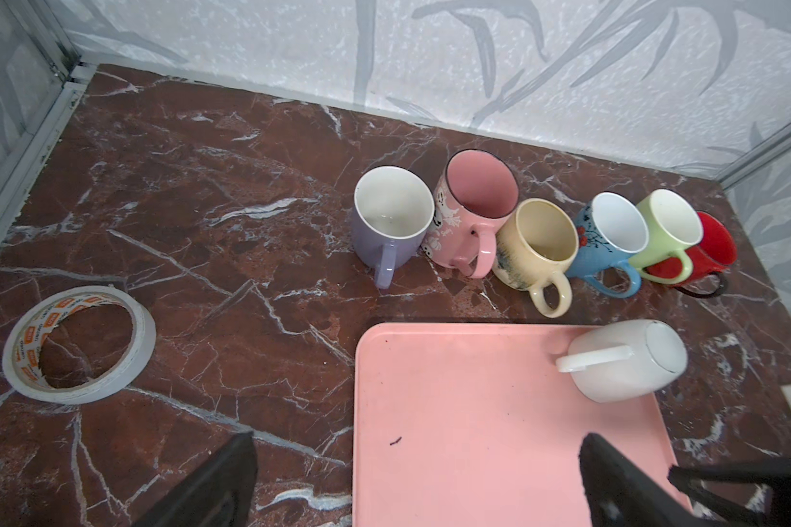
Prompt: Determine whether the white mug must move left or right to become horizontally centred in the image.
Response: Left.

Prompt: Which of these two is farther away from the gripper's fingertips: the pink tray at <460, 457> or the tape roll?
Response: The tape roll.

Prompt: Toward the white mug in the image: is the pink tray at <460, 457> moved up or down?
Response: Up.

